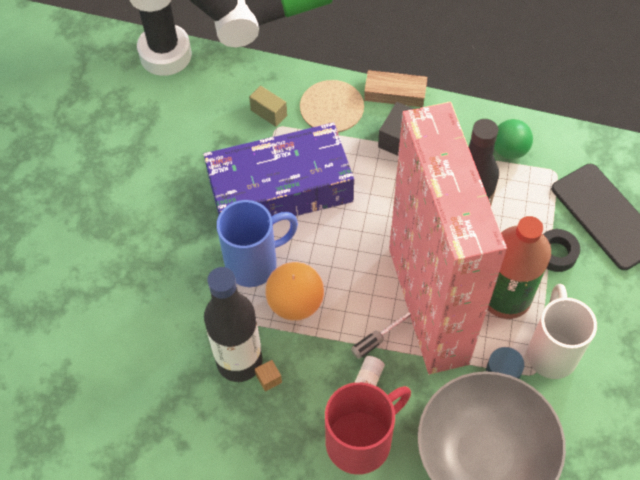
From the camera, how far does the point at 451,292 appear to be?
1040mm

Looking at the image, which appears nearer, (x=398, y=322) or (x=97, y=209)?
(x=398, y=322)

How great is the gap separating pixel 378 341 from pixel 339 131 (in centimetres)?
34.3

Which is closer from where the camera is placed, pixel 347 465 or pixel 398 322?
pixel 347 465

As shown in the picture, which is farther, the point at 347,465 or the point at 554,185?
the point at 554,185

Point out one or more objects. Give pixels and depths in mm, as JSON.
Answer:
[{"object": "ball", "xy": [513, 139], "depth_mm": 1359}, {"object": "cylinder", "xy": [506, 362], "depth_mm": 1224}]

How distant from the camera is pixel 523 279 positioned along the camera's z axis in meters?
1.18

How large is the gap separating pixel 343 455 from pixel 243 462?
137 mm

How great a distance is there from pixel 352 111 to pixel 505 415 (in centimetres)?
50.5

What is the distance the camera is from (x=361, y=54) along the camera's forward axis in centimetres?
265.7

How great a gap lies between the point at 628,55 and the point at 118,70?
64.52 inches

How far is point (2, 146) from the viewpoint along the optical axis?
1.43 m

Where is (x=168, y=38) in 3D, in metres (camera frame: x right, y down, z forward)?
(-0.224, -0.298, 1.442)

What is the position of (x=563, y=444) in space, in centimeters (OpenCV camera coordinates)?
(28.6, 24.0, 114.6)

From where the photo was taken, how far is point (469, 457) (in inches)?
46.84

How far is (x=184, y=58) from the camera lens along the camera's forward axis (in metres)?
1.48

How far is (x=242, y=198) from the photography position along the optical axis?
1306 millimetres

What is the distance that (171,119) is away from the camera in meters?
1.45
